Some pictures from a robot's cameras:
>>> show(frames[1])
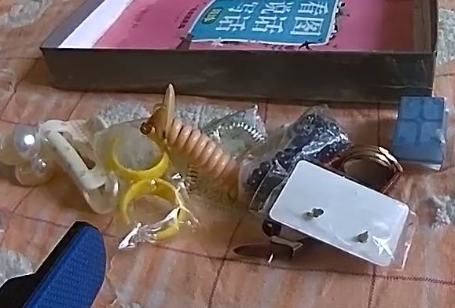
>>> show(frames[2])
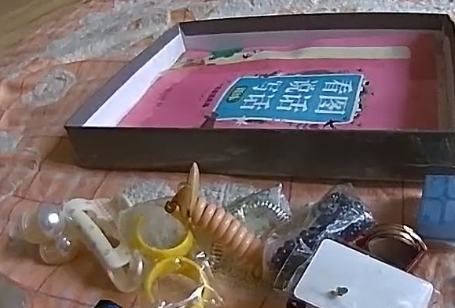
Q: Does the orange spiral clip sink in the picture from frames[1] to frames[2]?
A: Yes
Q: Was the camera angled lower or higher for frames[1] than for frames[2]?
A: Lower
